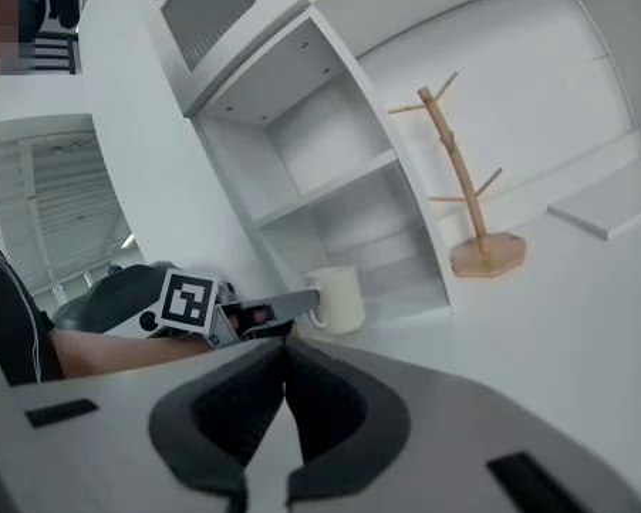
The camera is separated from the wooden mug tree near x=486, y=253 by 37.8 cm.
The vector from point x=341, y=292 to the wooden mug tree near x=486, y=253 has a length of 30.8 cm.
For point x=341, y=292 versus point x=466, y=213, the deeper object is point x=466, y=213.
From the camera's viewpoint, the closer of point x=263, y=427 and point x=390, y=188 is point x=263, y=427.
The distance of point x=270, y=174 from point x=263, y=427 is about 47.8 cm.
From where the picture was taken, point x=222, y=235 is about 72.9 cm away.
